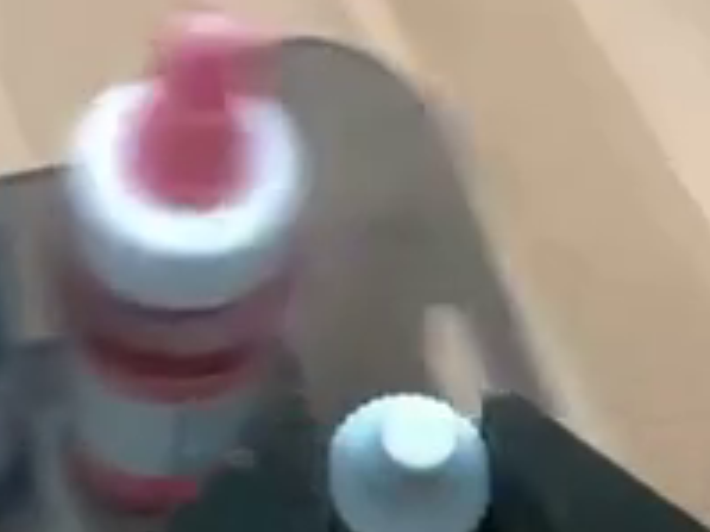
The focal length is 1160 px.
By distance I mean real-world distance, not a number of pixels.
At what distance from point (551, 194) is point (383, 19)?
6.2 cm

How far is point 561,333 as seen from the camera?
26.4cm

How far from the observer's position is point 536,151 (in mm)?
285

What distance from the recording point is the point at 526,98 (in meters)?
0.292

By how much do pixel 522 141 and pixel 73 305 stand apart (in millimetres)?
152

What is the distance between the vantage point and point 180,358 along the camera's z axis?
157mm

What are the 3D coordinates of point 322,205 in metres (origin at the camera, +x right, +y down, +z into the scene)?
(-0.008, -0.014, 0.262)

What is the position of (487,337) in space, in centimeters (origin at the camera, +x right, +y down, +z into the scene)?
(2.9, 1.6, 25.7)

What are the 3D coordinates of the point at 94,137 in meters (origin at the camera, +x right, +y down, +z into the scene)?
(-0.033, -0.016, 0.143)

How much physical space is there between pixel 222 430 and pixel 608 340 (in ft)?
0.367

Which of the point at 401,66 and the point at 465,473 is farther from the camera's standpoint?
the point at 401,66

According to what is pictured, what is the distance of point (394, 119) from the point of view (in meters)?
0.278

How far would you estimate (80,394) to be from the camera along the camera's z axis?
182mm

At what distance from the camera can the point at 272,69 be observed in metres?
0.277

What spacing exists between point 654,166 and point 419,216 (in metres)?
0.066

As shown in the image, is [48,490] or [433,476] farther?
[48,490]

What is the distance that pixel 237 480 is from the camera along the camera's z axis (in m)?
0.089

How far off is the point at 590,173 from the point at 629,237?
1.9 centimetres

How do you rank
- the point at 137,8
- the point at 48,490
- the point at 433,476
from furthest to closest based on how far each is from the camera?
the point at 137,8, the point at 48,490, the point at 433,476

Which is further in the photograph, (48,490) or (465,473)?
(48,490)

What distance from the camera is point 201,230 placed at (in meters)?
0.139

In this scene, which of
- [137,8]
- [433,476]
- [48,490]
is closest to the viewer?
[433,476]

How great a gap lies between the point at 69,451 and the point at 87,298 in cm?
7.4
